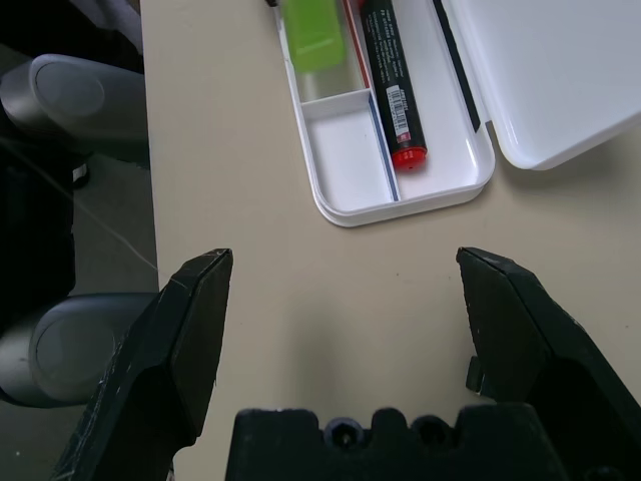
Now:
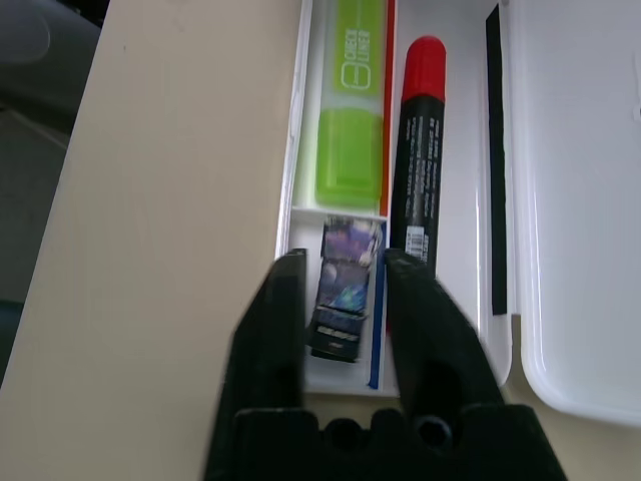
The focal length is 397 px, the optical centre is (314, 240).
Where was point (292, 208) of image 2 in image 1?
[302, 105]
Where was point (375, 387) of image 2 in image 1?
[395, 199]
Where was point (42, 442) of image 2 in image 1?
hidden
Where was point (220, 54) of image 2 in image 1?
[223, 29]
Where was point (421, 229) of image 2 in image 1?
[396, 86]
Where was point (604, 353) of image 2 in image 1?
[549, 112]
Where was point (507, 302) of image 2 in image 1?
[479, 116]
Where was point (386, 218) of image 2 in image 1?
[369, 89]
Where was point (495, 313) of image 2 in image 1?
[475, 130]
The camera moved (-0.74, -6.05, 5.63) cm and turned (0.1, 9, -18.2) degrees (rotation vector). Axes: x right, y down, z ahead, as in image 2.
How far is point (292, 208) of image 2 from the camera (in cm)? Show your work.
Same point in image 1: (302, 105)
Lens distortion: small
Corrected for the turn = (302, 105) rotated by (-0.1, -9, 18.2) degrees = (283, 98)
Disparity in y = 98 - 208 = -110 px
Pixels from centre = 98 - 240 = -142 px
Depth = (focal length · move down - pixels from centre · move ahead) / disparity = (397 · (-6.05) - (-142) · 5.63) / (-110) = (-2401.85 - (-799.46)) / (-110) = -1602.39 / (-110) = 14.6 cm
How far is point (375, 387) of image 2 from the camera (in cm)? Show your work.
Same point in image 1: (395, 199)
Lens distortion: small
Corrected for the turn = (395, 199) rotated by (-0.1, -9, 18.2) degrees = (341, 218)
Disparity in y = 218 - 387 = -169 px
Pixels from centre = 218 - 240 = -22 px
Depth = (focal length · move down - pixels from centre · move ahead) / disparity = (397 · (-6.05) - (-22) · 5.63) / (-169) = (-2401.85 - (-123.86)) / (-169) = -2277.99 / (-169) = 13.5 cm
